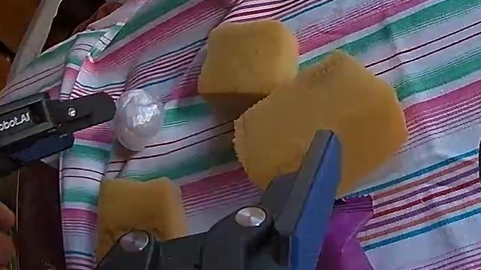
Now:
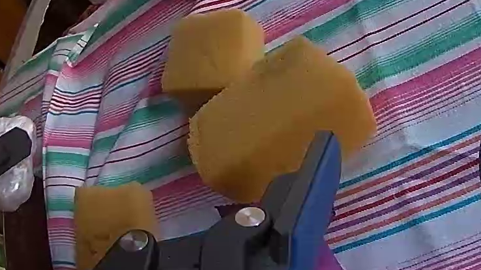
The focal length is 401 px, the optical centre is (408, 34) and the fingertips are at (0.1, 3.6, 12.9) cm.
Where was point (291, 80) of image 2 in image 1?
[333, 90]
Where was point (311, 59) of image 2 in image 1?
[351, 72]
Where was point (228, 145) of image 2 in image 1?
[274, 146]
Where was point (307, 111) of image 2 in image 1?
[343, 119]
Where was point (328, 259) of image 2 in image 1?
[357, 256]
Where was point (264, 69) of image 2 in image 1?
[309, 79]
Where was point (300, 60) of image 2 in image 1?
[341, 72]
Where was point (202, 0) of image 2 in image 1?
[237, 9]
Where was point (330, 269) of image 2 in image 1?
[360, 265]
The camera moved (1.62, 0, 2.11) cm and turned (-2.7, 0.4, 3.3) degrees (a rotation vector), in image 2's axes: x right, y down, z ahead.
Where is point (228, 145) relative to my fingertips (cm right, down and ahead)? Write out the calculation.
In image 1: (274, 146)
Lens distortion: too large to triangulate
Estimated depth: about 15.1 cm
Right of the camera: about -7.5 cm
Down from the camera: about 4.6 cm
Offset = (right, down, depth) - fingertips = (-7.5, 4.6, 15.1) - (0.1, 3.6, 12.9) = (-7.6, 1.0, 2.2) cm
Between the fingers? no
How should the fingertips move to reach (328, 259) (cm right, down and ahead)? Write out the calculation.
In image 1: (357, 256)
Lens distortion: too large to triangulate
Estimated depth: about 15.3 cm
Right of the camera: about -3.5 cm
Down from the camera: about 9.8 cm
Offset = (right, down, depth) - fingertips = (-3.5, 9.8, 15.3) - (0.1, 3.6, 12.9) = (-3.6, 6.2, 2.4) cm
Between the fingers? no
